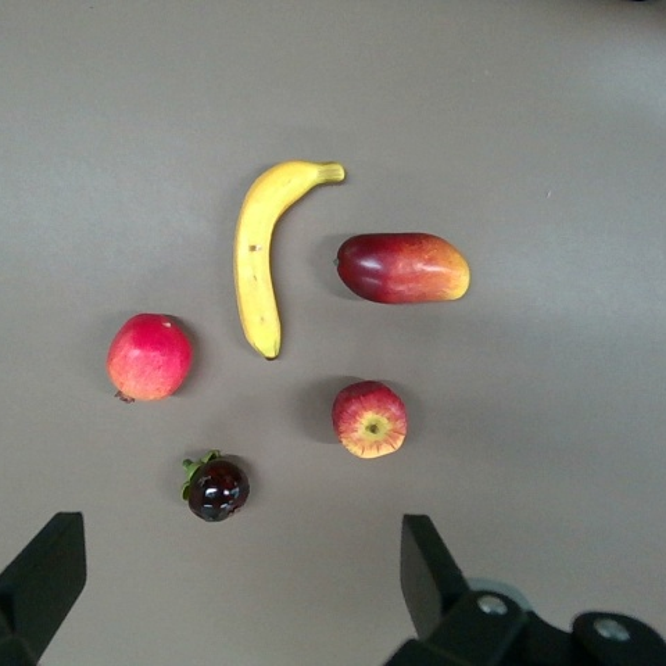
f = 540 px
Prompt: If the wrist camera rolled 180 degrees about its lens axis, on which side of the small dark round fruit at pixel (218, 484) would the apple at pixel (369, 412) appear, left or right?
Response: Left

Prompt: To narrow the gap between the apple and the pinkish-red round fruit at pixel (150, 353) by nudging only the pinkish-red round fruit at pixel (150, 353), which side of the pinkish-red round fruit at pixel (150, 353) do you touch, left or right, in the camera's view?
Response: Left

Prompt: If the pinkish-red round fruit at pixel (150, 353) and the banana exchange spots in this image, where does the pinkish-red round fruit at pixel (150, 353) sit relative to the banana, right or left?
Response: Right

